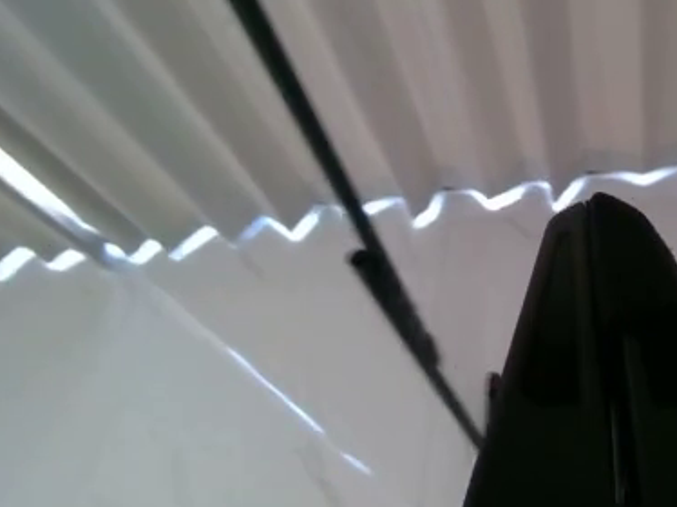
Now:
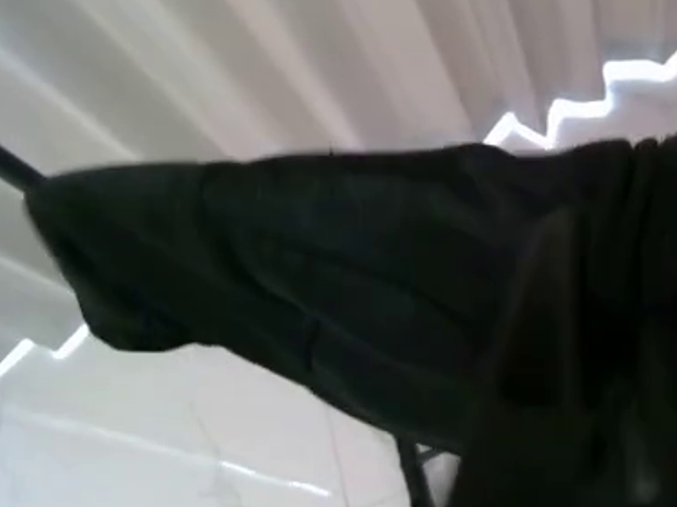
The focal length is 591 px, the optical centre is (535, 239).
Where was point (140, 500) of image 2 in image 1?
[238, 432]
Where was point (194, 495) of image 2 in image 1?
[285, 446]
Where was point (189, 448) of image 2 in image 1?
[294, 400]
